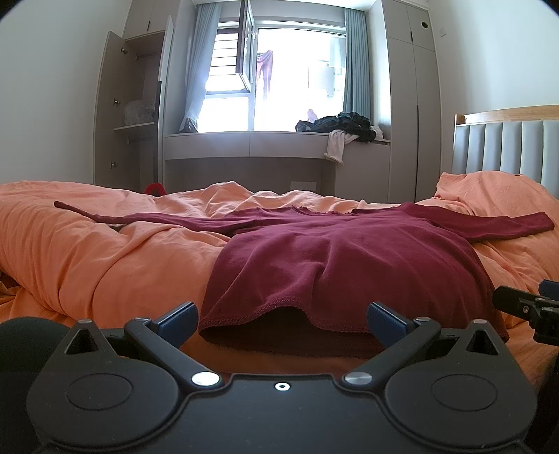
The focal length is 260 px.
Query: Could you estimate how far the surface at (84, 301) is from the camera? (Unit: inches)
Result: Approximately 9.6 inches
Query: Could you estimate how far the surface at (280, 174) is from the camera? (Unit: inches)
Result: Approximately 97.3 inches
Query: Could you estimate how far the surface at (153, 80) is from the camera? (Unit: inches)
Result: Approximately 82.2 inches
Query: Could you estimate how far the surface at (220, 244) is from the camera? (Unit: inches)
Result: Approximately 13.6 inches
Query: Could you estimate how far the surface at (219, 429) is from the camera? (Unit: inches)
Result: Approximately 1.8 inches
Query: Could you estimate how far the surface at (86, 246) is from the camera? (Unit: inches)
Result: Approximately 11.4 inches
